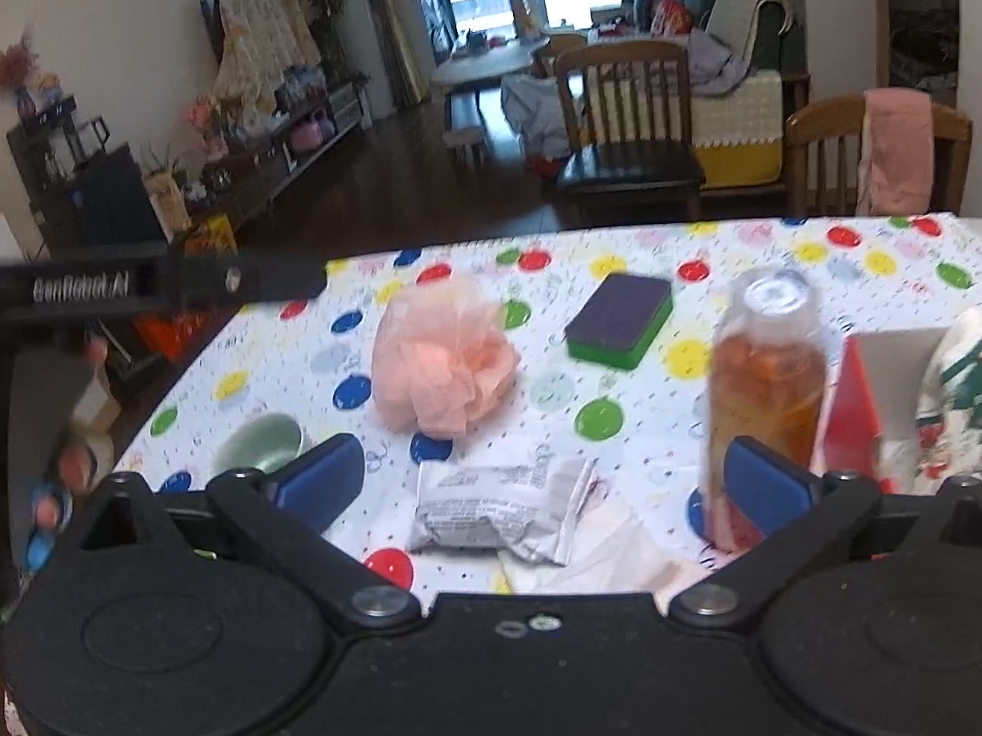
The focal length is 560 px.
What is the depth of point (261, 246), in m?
2.80
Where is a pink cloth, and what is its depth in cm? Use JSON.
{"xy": [896, 166], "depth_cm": 94.5}
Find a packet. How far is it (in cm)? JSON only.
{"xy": [523, 510], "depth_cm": 33.3}
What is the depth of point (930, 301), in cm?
47.9
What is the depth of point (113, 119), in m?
2.10
